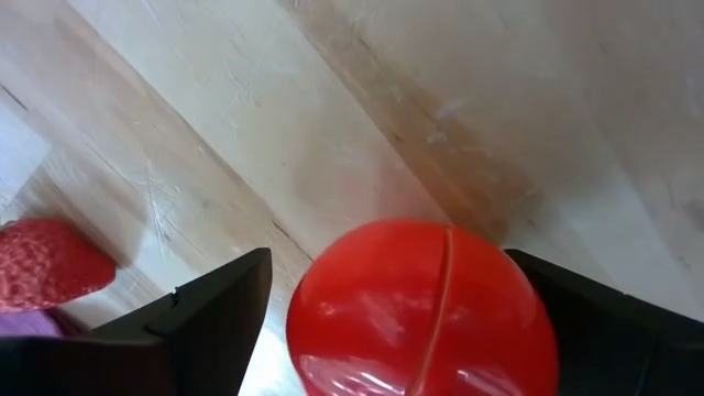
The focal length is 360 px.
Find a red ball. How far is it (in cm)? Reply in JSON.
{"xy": [416, 320], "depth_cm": 6.8}
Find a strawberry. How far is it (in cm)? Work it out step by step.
Location: (55, 268)
Endpoints: (57, 219), (57, 304)
Size in the image = 304 - 219 = 85 px
Physical size ~ 3.0 cm
Distance = focal length * physical size / size in the image = 360 * 3.0 / 85 = 12.7 cm
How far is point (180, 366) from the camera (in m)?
0.061
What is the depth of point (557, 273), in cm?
8.5
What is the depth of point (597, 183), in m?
0.113
